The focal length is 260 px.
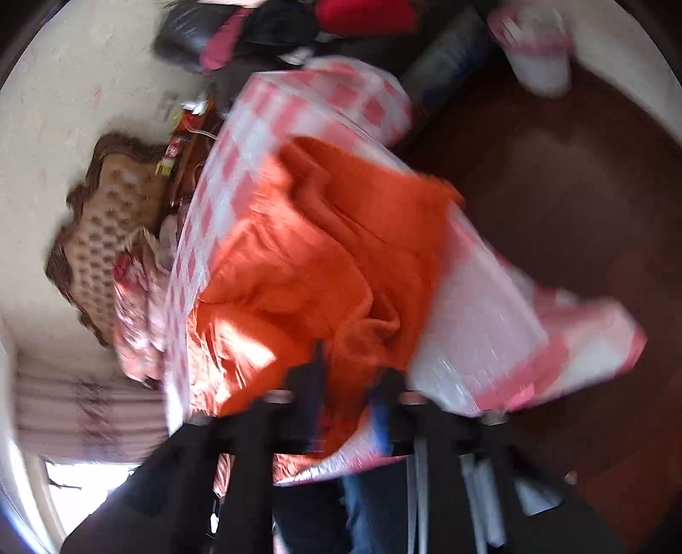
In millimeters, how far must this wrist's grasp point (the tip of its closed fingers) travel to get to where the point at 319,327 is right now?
37

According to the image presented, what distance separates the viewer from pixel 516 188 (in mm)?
585

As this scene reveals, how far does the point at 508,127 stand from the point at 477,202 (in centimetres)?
28.0

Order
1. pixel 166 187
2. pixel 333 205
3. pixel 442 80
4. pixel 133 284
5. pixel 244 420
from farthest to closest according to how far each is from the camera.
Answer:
pixel 166 187, pixel 133 284, pixel 442 80, pixel 333 205, pixel 244 420

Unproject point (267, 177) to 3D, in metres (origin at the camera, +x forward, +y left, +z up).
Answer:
(0.170, 0.052, 0.074)

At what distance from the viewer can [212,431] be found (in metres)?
0.064

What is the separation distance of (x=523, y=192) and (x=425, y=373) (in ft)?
2.299

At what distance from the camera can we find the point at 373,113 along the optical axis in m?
0.486

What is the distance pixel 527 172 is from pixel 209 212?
78.8 centimetres

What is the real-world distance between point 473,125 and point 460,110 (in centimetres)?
8.5

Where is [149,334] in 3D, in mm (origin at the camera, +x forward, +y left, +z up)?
(1294, 1195, -320)

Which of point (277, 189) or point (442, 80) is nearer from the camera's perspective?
point (277, 189)

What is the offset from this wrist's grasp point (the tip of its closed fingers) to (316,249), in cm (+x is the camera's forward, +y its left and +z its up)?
(2.6, 1.6, 5.6)

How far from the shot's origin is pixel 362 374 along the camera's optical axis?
109 millimetres

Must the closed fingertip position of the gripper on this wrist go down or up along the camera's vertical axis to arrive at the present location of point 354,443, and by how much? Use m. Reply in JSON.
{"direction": "down", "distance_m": 0.075}

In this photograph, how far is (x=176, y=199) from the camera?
1.016 m

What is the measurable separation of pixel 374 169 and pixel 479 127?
78.6cm

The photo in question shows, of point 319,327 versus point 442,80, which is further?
point 442,80

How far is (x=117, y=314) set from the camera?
3.768 feet

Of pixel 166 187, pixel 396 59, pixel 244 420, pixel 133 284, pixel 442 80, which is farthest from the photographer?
pixel 166 187

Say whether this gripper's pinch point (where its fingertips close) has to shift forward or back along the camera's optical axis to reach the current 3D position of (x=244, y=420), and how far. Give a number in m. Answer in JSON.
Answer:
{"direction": "back", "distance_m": 0.062}

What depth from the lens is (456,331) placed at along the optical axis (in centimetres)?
12.0

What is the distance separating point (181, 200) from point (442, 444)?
132.7 centimetres

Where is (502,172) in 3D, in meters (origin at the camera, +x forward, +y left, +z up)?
(0.609, -0.462, 0.318)

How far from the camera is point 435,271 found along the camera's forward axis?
0.418 feet

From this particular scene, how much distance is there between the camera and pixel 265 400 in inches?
3.09

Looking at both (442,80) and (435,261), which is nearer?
(435,261)
